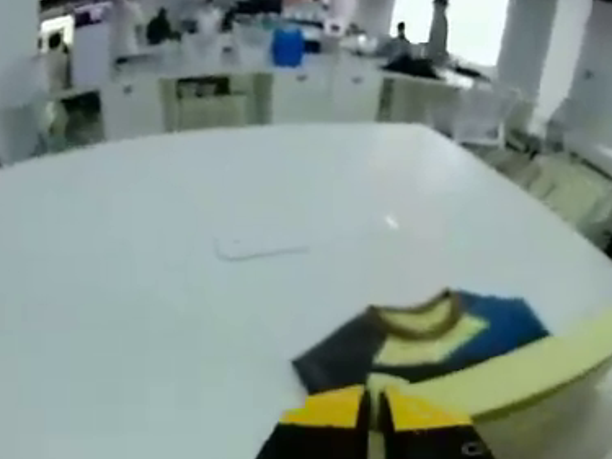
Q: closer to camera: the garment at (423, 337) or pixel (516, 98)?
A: The garment at (423, 337)
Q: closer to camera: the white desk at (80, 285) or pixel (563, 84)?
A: The white desk at (80, 285)
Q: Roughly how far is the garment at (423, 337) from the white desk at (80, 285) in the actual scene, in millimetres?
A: Around 478mm
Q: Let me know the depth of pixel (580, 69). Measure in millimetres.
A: Around 3380mm
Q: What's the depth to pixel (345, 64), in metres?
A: Around 2.52m
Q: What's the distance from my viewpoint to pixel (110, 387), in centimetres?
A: Around 31cm
